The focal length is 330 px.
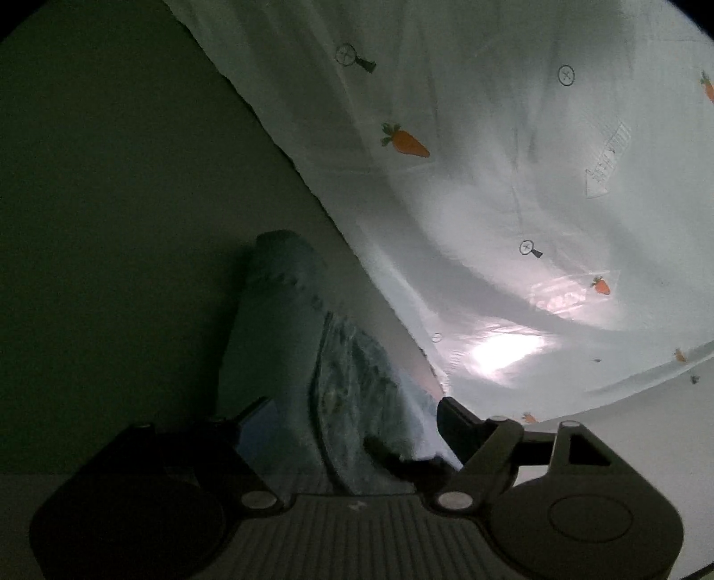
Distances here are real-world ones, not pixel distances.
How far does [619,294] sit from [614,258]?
0.102 metres

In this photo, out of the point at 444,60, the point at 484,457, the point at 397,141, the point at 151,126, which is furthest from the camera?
the point at 397,141

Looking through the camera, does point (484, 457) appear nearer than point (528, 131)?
Yes

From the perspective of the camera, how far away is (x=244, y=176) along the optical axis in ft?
1.140

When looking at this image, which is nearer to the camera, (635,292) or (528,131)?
(528,131)

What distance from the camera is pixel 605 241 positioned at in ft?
1.507

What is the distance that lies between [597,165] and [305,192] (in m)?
0.460

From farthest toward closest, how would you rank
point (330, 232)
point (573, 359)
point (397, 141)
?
point (573, 359) → point (330, 232) → point (397, 141)

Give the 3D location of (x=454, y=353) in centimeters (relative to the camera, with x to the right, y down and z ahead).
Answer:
(23.0, 8.3, 75.9)

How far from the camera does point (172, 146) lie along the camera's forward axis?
251 mm

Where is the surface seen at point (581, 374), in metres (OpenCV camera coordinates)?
(0.602, 0.152, 0.735)

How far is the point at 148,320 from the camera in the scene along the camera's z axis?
0.613 ft

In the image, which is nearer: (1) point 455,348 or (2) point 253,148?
(2) point 253,148

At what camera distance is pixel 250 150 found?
1.213 ft

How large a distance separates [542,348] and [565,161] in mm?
447

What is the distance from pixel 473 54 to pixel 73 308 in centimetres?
47.4

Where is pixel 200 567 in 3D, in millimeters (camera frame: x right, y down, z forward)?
(-25, 40, 37)

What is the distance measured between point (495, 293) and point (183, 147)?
56.2cm

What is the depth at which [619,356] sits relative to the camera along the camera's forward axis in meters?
0.649

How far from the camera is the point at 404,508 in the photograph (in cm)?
5.5

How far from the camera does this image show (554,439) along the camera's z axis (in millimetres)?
80

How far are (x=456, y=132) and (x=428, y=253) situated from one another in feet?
0.713

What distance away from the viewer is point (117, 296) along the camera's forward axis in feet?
0.545
